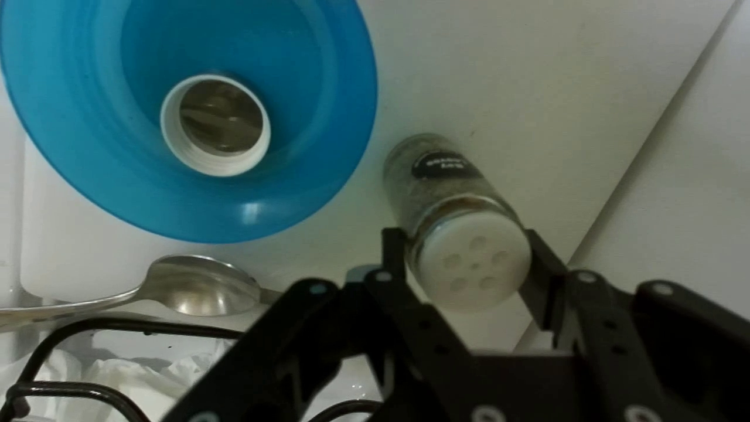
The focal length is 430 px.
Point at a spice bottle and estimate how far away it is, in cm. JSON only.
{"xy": [470, 251], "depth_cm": 14.5}
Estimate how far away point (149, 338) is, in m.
0.279
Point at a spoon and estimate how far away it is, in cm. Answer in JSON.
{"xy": [194, 283], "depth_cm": 21.5}
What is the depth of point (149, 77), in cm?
18.1
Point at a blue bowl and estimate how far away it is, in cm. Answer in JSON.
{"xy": [97, 54], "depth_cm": 16.7}
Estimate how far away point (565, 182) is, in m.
0.242
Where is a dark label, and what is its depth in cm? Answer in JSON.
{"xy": [438, 164], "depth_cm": 18.0}
